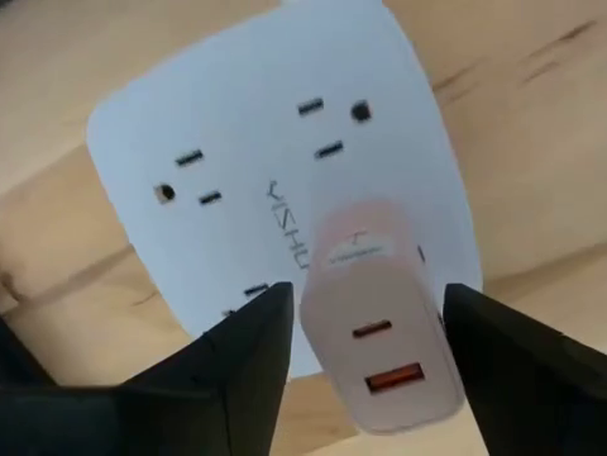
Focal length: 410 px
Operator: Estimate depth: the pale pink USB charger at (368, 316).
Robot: 8 cm.
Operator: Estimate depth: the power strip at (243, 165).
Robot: 12 cm.
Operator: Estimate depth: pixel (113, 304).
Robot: 19 cm.
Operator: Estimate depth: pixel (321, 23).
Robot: 11 cm.
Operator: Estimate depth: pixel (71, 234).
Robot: 18 cm.
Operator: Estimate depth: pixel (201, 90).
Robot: 12 cm.
